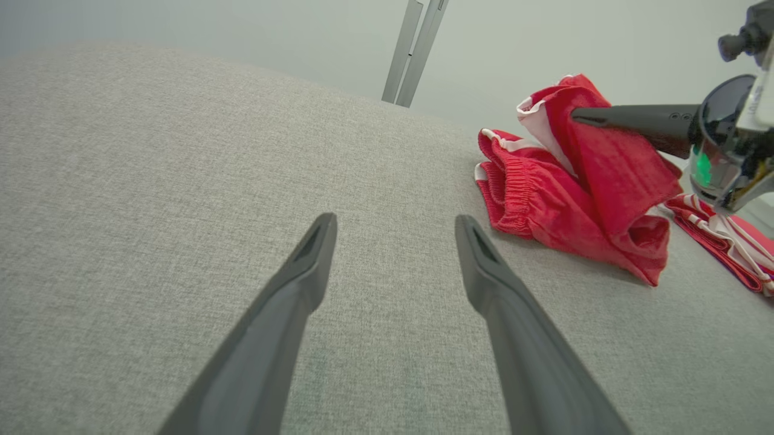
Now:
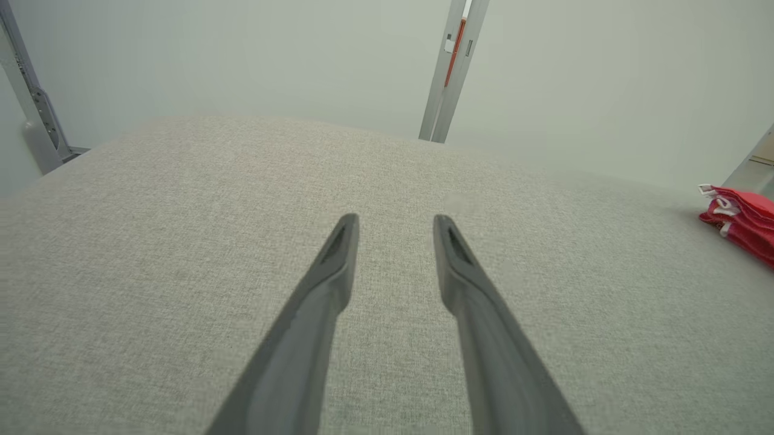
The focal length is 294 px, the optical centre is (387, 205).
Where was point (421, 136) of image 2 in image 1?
[384, 97]
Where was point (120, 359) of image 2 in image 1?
out of view
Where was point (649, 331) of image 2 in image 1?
[589, 337]
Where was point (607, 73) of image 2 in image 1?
[585, 46]
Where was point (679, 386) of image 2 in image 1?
[614, 403]
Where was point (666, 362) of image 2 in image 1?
[603, 373]
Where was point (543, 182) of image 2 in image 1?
hidden
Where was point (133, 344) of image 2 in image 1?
out of view
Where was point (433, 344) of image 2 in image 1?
[324, 353]
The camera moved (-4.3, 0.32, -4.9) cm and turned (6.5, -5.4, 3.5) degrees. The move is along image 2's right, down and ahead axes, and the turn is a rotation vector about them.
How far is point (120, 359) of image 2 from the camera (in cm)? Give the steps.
Match in image 1: out of view, so can't triangulate
Depth ≈ 15.1 cm
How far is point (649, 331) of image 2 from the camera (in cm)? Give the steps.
Match in image 1: (589, 337)
Lens distortion: too large to triangulate
Depth ≈ 22.2 cm
